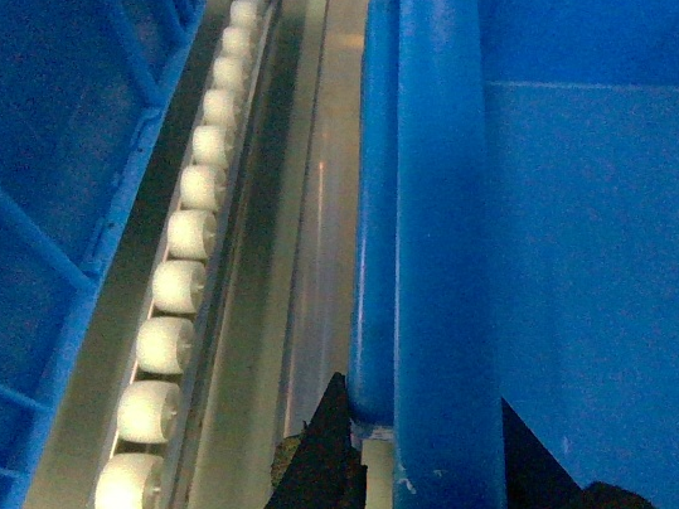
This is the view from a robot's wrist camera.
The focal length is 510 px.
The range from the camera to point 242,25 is 425 mm.
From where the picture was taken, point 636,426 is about 212 mm away.
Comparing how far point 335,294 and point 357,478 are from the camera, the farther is point 335,294.
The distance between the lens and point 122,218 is 301 mm.
